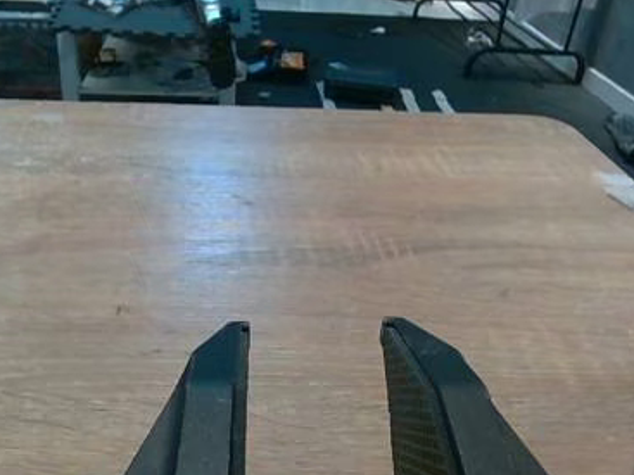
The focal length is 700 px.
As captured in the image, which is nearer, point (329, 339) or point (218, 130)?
point (329, 339)

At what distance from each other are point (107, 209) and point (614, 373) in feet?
0.890

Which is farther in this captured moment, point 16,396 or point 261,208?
point 261,208

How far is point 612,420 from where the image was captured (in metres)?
0.291

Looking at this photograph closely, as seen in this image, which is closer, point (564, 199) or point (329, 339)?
point (329, 339)

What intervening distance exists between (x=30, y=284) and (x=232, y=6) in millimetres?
1517

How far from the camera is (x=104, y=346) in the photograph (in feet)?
0.960

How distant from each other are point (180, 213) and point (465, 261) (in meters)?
0.160

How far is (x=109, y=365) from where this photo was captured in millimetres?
282

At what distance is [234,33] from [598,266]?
4.359 feet

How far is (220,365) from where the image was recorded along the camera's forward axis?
8.6 cm

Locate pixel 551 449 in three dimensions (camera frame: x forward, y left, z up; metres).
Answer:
(0.271, -0.088, -0.080)

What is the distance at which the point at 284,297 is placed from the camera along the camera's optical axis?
1.106ft

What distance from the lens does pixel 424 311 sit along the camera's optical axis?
340 millimetres

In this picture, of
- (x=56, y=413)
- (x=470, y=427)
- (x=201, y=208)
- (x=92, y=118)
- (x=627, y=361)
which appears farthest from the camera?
(x=92, y=118)

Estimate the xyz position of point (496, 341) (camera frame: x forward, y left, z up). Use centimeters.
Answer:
(32.7, -8.1, -4.7)

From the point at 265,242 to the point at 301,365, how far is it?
102 mm

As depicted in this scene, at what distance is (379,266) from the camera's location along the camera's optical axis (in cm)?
37.1

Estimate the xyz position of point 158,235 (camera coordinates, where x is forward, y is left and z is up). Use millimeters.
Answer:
(377, 86, 1)

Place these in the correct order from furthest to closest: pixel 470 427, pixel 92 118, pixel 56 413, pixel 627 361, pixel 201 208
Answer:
1. pixel 92 118
2. pixel 201 208
3. pixel 627 361
4. pixel 56 413
5. pixel 470 427

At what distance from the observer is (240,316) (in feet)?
1.054

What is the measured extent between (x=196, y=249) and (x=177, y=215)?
0.127 feet

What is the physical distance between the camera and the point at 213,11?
162.1 cm
